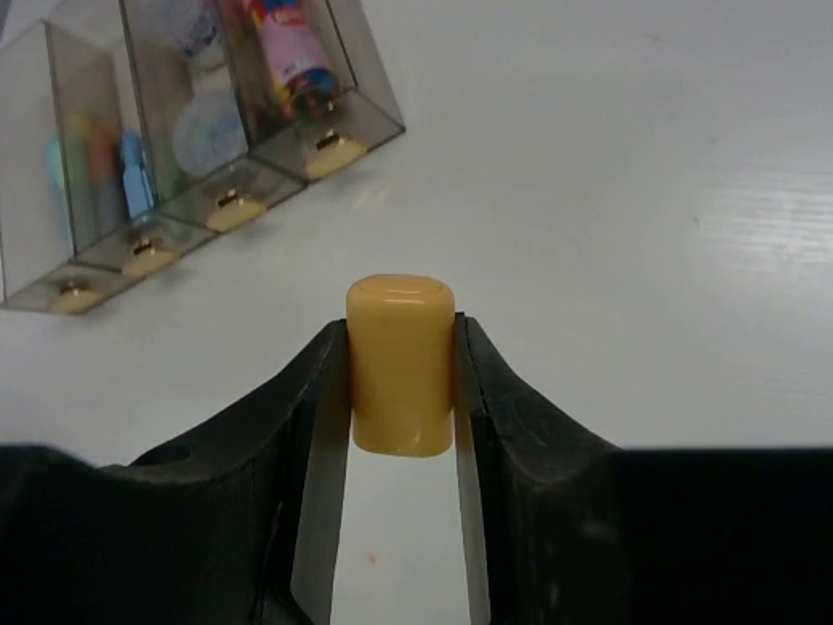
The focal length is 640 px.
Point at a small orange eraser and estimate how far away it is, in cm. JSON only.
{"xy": [399, 313], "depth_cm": 13.2}
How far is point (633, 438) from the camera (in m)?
0.312
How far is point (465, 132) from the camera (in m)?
0.386
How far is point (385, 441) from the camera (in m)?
0.145
